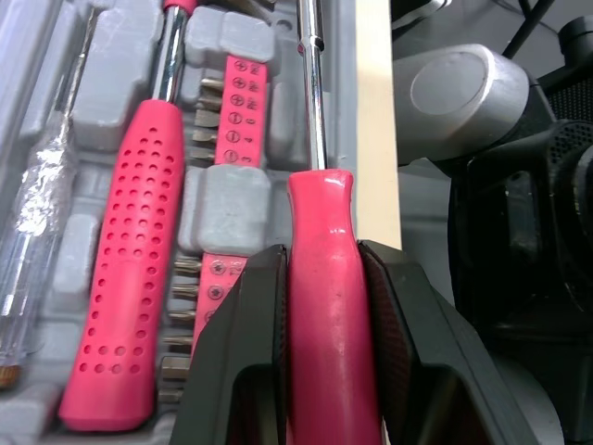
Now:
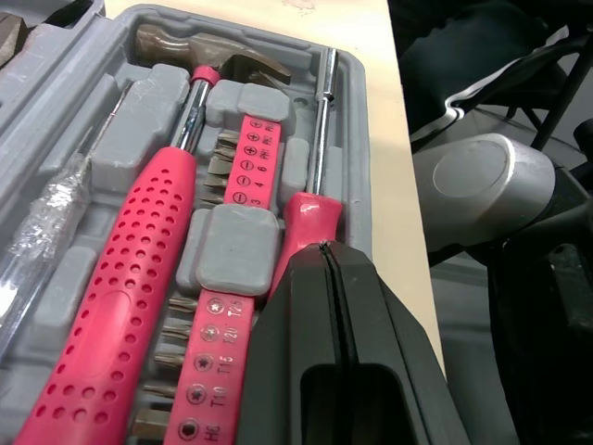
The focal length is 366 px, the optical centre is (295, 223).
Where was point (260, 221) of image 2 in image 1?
[253, 182]
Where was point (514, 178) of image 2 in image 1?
[489, 97]
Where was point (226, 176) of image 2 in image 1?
[214, 130]
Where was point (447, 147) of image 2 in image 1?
[429, 56]
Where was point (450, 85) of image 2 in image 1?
out of view
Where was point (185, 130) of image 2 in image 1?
[166, 76]
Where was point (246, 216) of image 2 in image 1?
[239, 178]
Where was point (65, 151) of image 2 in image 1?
[42, 110]
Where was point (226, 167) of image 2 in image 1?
[213, 119]
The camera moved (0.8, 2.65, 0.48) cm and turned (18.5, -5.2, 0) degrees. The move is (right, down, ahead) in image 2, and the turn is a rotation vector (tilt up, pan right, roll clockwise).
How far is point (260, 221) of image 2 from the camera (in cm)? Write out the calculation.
Match in image 1: (253, 182)
Lens distortion: small
With the camera's turn undone = (253, 182) rotated by (-18.5, 5.2, 0) degrees = (286, 301)
Parallax in y = 301 - 221 = 80 px
Pixels from centre = 301 - 223 = 78 px
Depth = (focal length * move down - pixels from centre * move ahead) / parallax = (366 * 2.65 - 78 * 0.48) / 80 = (969.9 - 37.44) / 80 = 932.46 / 80 = 11.7 cm
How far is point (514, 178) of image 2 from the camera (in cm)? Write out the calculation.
Match in image 1: (489, 97)
Lens distortion: small
With the camera's turn undone = (489, 97) rotated by (-18.5, 5.2, 0) degrees = (521, 217)
Parallax in y = 217 - 178 = 39 px
Pixels from centre = 217 - 223 = -6 px
Depth = (focal length * move down - pixels from centre * move ahead) / parallax = (366 * 2.65 - (-6) * 0.48) / 39 = (969.9 - (-2.88)) / 39 = 972.78 / 39 = 24.9 cm
